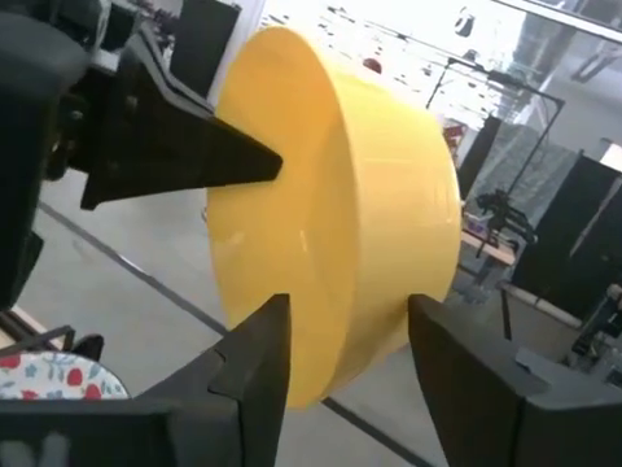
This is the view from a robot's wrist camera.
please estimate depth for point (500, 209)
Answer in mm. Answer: The camera is 3234 millimeters from point (500, 209).
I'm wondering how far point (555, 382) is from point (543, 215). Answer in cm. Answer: I get 487.5 centimeters.
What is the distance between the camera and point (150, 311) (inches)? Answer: Looks like 85.2 inches.
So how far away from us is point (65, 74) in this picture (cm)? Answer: Somewhere near 8.9 centimeters.
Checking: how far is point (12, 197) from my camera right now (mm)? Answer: 84 millimeters, roughly.
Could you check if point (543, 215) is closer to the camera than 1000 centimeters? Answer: yep
